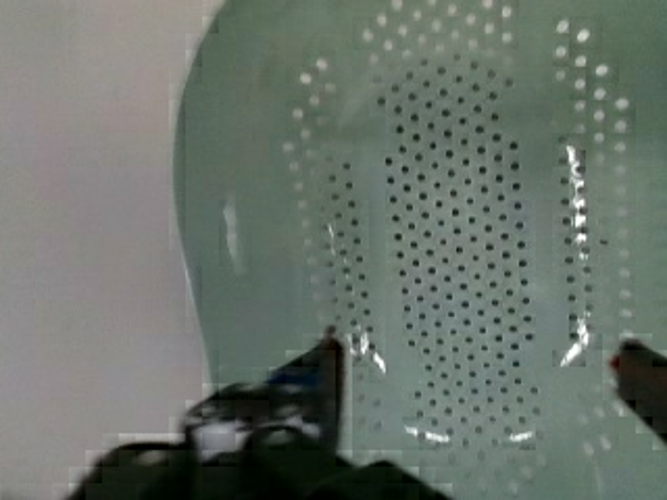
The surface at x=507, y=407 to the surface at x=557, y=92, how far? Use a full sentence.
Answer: In the real scene, the surface at x=507, y=407 and the surface at x=557, y=92 are separated by 140 millimetres, point to point.
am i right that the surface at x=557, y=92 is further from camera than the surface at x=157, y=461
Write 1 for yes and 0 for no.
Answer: 1
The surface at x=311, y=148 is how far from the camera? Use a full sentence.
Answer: Judging by eye, the surface at x=311, y=148 is 282 millimetres from the camera.
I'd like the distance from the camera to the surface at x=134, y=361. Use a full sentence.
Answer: In this image, the depth of the surface at x=134, y=361 is roughly 303 millimetres.
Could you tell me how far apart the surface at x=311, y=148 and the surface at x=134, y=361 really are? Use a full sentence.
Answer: The surface at x=134, y=361 lies at a distance from the surface at x=311, y=148 of about 129 millimetres.
